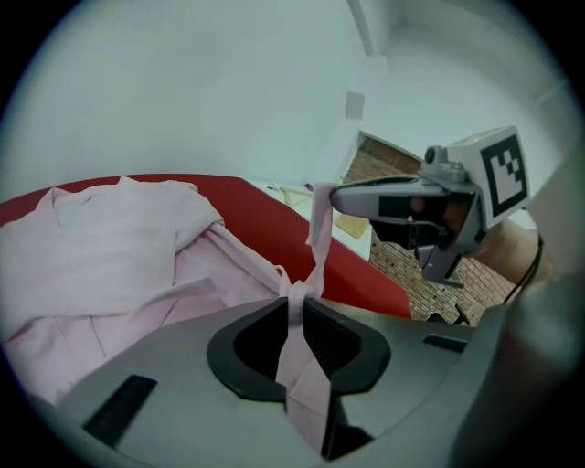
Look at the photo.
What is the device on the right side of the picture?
It is a hand-held gripper with a black-and-white square marker on it.
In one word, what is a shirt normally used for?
Wearing
i need the depth for pixel (186, 157)
[cm]
It's about 36.5 cm away.
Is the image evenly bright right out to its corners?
No, the corners are black
For this image, determine the depth of pixel (242, 189). [cm]
It's 46.7 cm away.
Is pixel (200, 126) less than 20 cm from the camera?
no
What's the distance to the pink fabric @ (294, 315) from the camera position? [cm]
9.6 cm.
